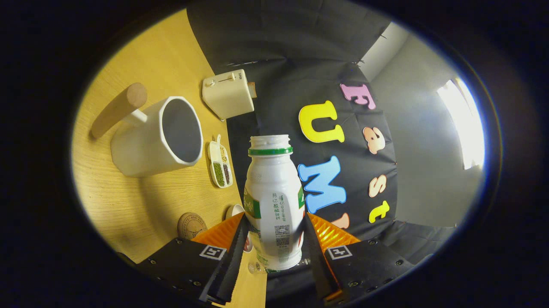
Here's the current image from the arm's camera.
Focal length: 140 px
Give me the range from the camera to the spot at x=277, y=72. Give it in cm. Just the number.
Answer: 102.3
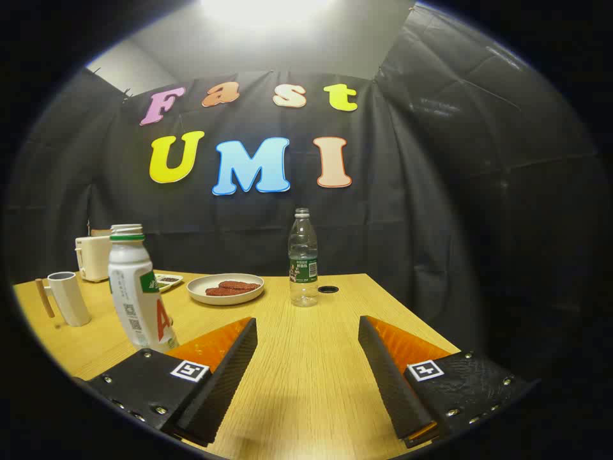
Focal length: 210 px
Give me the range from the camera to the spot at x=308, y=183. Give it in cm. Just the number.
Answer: 90.8
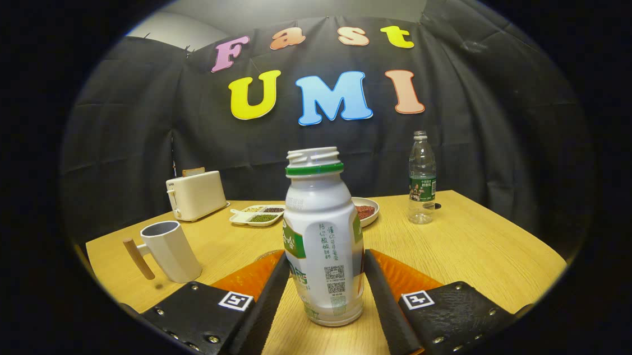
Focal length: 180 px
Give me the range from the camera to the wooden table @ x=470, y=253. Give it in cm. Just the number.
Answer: 18.1
